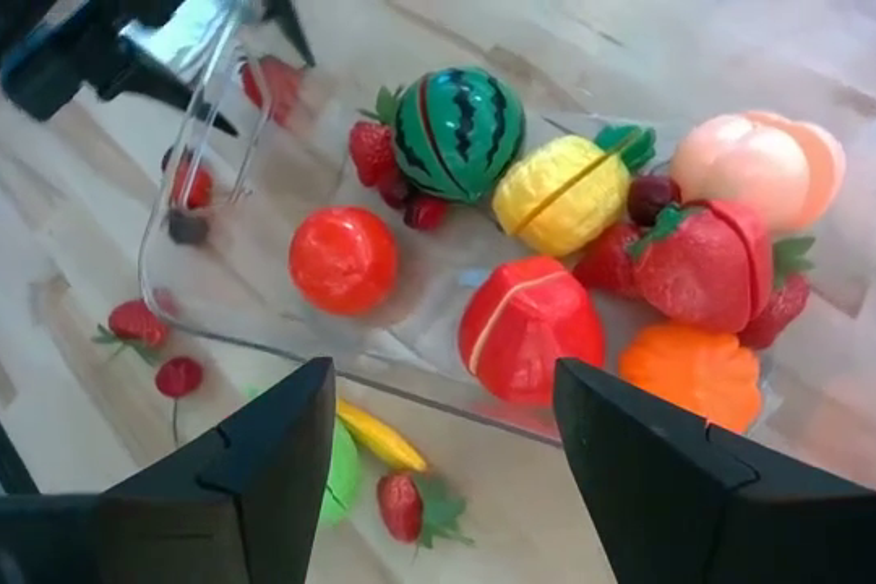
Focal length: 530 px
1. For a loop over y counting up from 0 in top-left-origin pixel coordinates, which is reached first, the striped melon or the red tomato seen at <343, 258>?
the striped melon
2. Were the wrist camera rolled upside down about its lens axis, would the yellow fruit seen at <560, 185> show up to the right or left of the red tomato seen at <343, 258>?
left
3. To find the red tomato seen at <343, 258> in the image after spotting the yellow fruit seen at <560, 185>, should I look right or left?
left
